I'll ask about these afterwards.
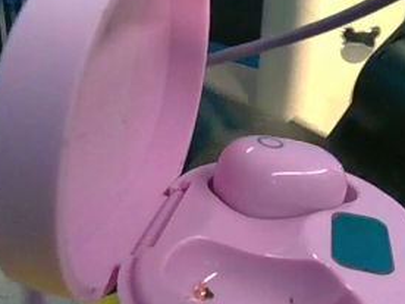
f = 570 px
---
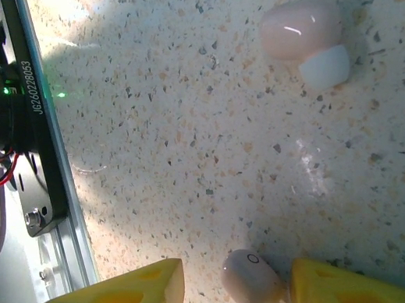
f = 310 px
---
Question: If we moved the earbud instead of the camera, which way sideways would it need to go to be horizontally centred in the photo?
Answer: left

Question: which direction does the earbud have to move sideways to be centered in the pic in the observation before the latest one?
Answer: left

